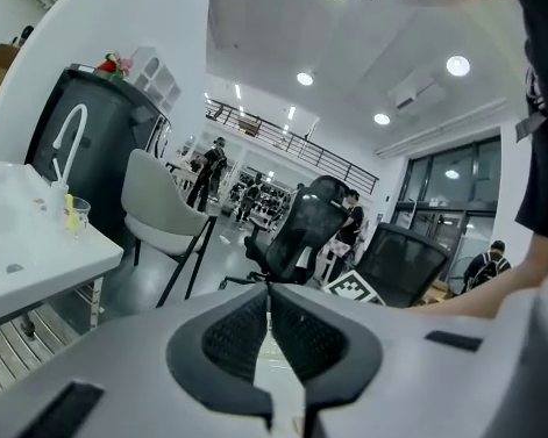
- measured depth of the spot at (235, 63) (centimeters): 506.7
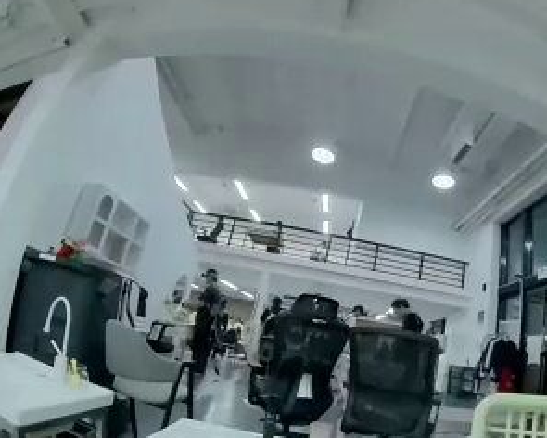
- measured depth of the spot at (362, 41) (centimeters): 143.8
